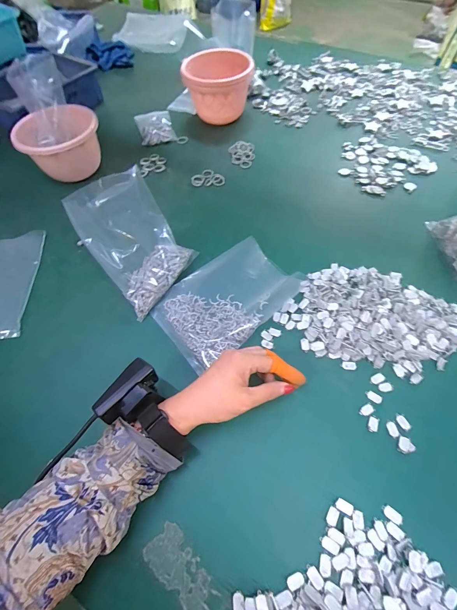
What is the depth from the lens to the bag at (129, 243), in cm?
41.0
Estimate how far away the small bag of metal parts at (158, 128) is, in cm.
65.2
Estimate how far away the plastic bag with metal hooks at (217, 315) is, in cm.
41.9
